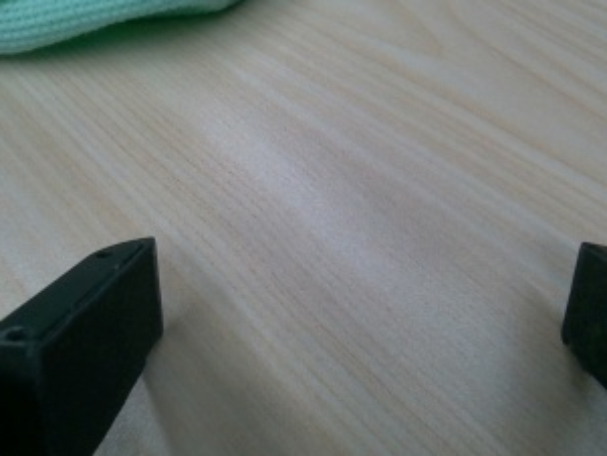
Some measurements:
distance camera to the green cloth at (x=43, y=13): 4.8 in.
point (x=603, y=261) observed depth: 2.9 in.
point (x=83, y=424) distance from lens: 2.5 in.
